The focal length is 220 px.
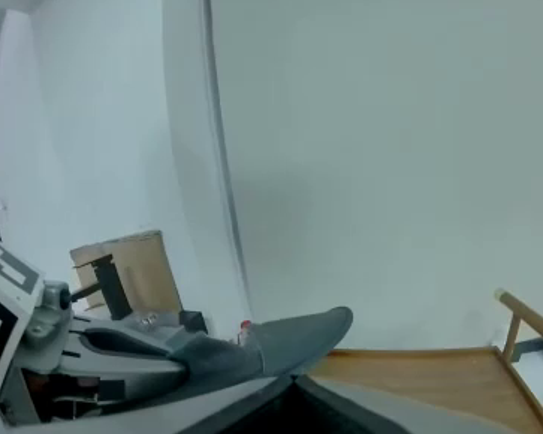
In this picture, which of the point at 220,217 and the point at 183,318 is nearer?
the point at 183,318

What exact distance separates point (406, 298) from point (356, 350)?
21.6cm

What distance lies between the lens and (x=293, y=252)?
0.615 m

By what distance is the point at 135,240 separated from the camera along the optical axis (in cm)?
57.5

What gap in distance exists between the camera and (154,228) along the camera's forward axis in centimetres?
54.9

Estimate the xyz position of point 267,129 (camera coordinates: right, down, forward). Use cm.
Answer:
(-1.4, -23.3, 60.4)

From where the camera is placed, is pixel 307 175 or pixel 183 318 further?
pixel 307 175

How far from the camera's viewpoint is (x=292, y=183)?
1.957 ft

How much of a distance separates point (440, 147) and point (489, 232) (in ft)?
0.859

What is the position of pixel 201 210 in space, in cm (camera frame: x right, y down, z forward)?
(-17.4, -1.9, 56.2)

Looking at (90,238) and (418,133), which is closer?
(418,133)

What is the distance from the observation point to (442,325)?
1.620 feet

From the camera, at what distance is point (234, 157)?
0.640 metres

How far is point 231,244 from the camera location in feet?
2.114

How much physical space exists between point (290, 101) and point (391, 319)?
2.160 feet

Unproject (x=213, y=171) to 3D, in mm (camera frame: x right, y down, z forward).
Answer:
(-159, -127, 625)

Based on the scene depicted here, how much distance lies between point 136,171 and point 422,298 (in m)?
0.844

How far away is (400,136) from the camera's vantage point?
1.641ft

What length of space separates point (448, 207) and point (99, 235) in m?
1.032

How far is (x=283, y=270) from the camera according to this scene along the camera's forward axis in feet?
2.063

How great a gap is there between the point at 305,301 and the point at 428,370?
0.373 meters
